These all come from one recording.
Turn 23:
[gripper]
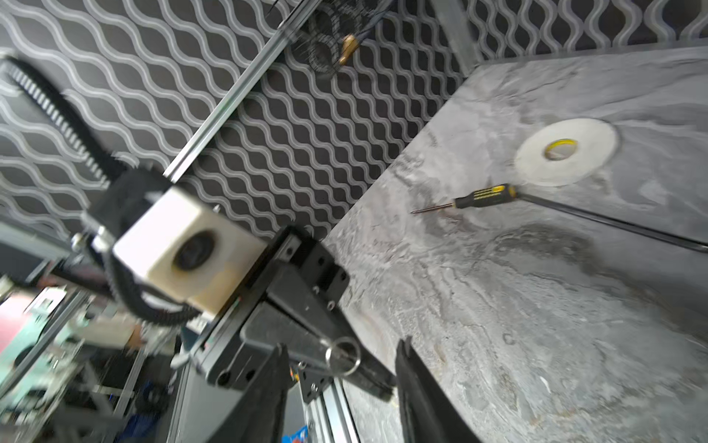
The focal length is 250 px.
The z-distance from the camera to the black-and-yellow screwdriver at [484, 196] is 40.9 cm.
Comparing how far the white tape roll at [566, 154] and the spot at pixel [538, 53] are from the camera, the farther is the spot at pixel [538, 53].
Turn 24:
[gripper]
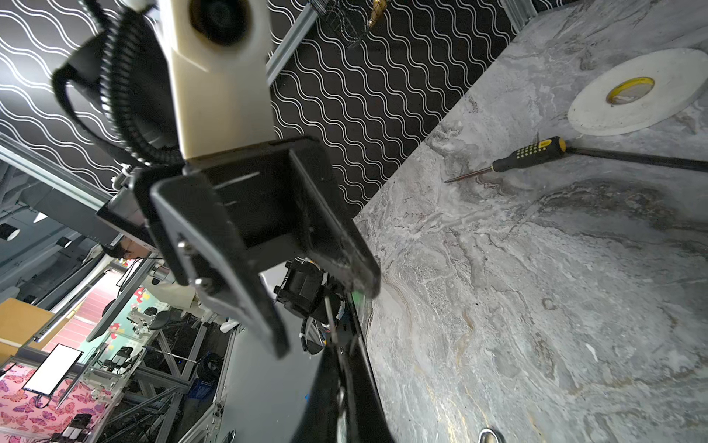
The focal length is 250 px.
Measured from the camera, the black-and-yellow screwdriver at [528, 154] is 36.2 cm away.
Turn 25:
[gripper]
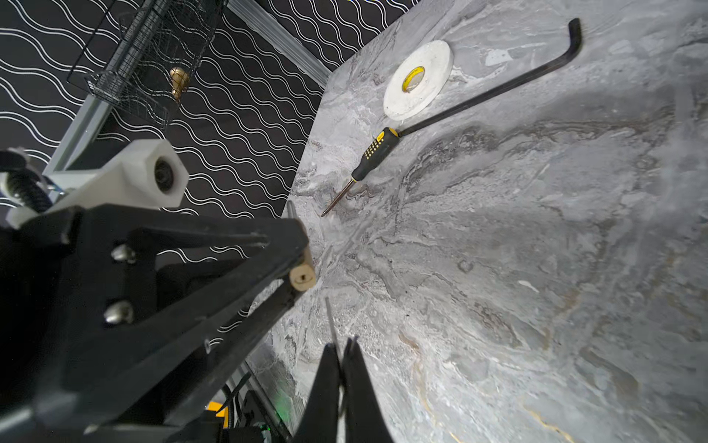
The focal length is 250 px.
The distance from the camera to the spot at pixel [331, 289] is 37.3 cm.
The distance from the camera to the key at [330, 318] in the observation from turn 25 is 34.1 cm.
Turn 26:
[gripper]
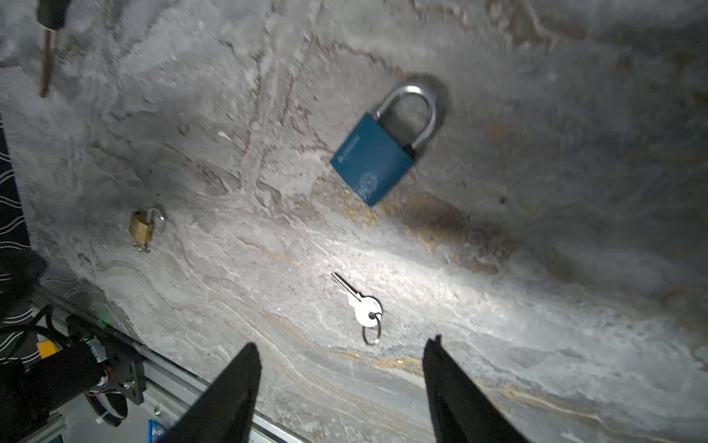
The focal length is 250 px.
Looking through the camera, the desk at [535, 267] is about 12.3 cm away.
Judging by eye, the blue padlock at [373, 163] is 13.4 cm from the camera.
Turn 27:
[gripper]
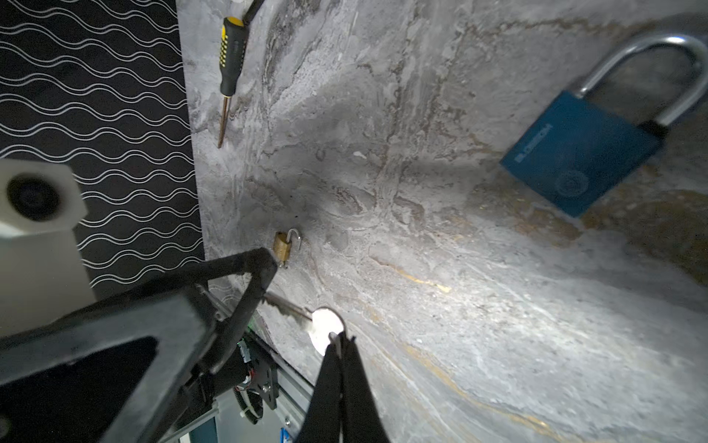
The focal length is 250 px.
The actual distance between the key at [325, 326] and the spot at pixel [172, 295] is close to 16.5 cm.
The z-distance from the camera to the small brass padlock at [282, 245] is 29.2 cm.
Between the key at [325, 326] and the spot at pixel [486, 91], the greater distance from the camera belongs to the key at [325, 326].
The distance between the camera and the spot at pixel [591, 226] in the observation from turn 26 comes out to 11.1 cm.
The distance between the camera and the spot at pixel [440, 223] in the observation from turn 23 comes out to 47.0 cm.
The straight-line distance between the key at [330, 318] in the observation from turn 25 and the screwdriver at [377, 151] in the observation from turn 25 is 23.4 cm.
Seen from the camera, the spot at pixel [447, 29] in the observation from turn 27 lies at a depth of 14.2 cm.
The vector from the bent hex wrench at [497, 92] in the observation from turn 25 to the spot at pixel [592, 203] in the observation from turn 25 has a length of 14.6 cm.
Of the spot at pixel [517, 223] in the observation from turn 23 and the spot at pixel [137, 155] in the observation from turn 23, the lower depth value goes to the spot at pixel [517, 223] in the observation from turn 23.
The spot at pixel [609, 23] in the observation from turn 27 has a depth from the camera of 9.8 cm.
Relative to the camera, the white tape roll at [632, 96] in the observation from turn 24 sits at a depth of 31.5 cm.
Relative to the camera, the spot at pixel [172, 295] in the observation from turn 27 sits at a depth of 7.9 cm.
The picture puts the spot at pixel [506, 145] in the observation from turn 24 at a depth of 43.6 cm.
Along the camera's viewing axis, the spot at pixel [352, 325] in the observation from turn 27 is 23.1 cm out.
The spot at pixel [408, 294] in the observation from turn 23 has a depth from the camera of 43.6 cm.
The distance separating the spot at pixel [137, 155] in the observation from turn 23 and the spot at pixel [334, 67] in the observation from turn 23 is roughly 48.3 cm.
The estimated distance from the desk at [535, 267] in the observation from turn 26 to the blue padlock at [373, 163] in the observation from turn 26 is 9.5 cm.
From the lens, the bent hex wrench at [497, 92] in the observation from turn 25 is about 26.7 cm away.
